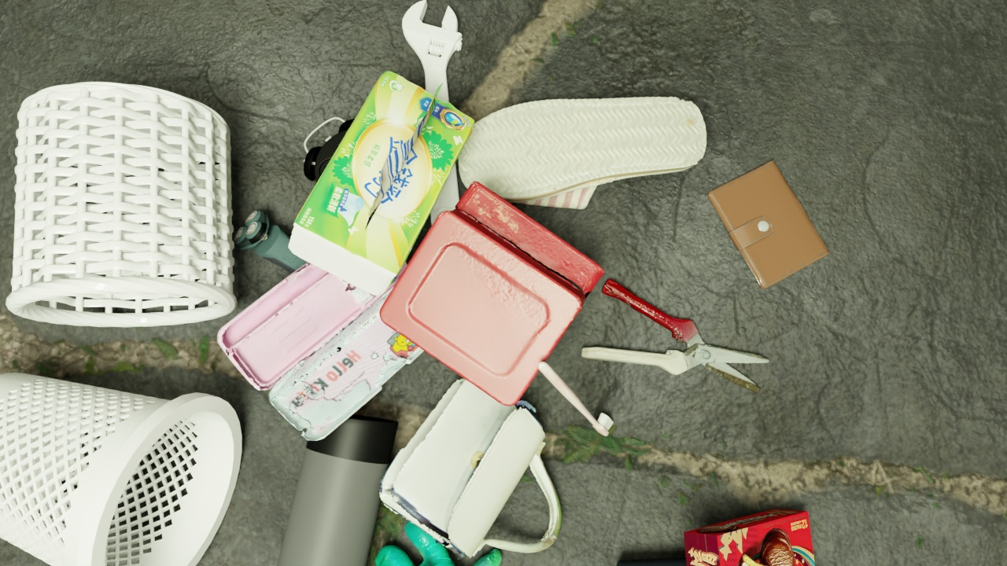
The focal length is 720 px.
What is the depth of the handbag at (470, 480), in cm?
69.4
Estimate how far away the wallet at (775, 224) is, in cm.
78.6
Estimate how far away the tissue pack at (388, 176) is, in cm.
66.9
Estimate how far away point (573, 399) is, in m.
0.674
